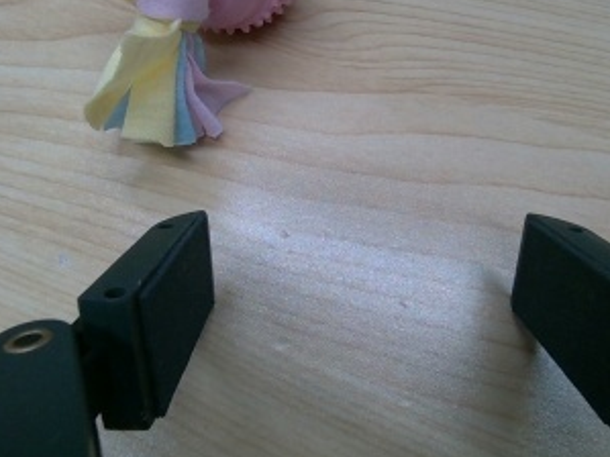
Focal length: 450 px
The scene depth at the point at (182, 366) is 3.0 in.
The point at (298, 19) lies at roughly 5.9 in from the camera.
From where the picture was taken, the point at (549, 282) is about 3.0 in away.
